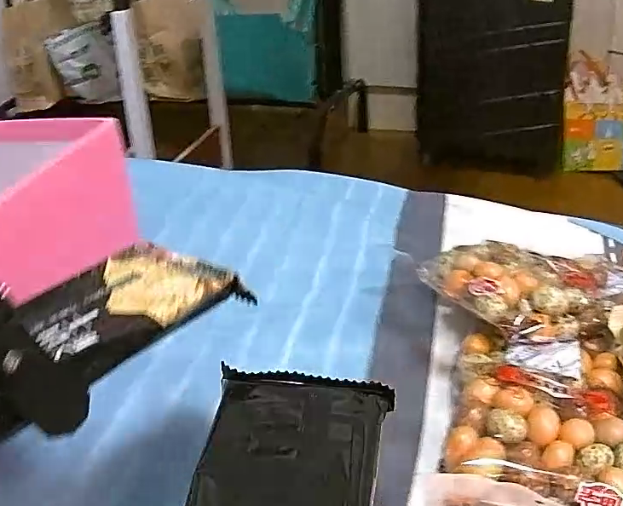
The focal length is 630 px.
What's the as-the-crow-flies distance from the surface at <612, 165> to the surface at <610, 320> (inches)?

56.1 inches

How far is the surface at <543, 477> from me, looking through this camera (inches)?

9.0 inches

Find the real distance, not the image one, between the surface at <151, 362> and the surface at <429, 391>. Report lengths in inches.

5.9 inches

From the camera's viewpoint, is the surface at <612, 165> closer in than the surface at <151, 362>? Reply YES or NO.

NO

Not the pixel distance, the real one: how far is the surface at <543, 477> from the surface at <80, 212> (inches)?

10.7 inches

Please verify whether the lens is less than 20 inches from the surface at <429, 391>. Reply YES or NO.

YES

